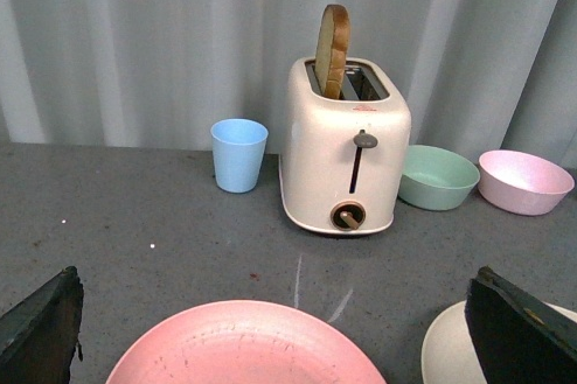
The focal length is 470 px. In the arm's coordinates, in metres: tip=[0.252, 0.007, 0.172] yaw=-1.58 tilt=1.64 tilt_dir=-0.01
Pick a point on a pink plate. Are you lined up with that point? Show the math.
Pink plate: at (249, 383)
Where the gripper would land, going straight down: below the image
Error right in the image: about 0.014 m
Error up in the image: about 0.203 m
Image right, in the arm's axes = (cos(yaw), sin(yaw)) = (cos(-1.58), sin(-1.58)) = (-0.009, -1.000)
Image up, in the arm's axes = (-sin(yaw), cos(yaw)) = (1.000, -0.009)
Move = error right * image right + error up * image up = 0.014 * (-0.009, -1.000) + 0.203 * (1.000, -0.009) = (0.203, -0.016) m
Target = tip + move = (0.252, 0.007) + (0.203, -0.016) = (0.455, -0.009) m
Length of the move = sqrt(0.203^2 + (-0.016)^2) = 0.204 m
Lined up (within 0.02 m)? 0.204 >= 0.02, so no
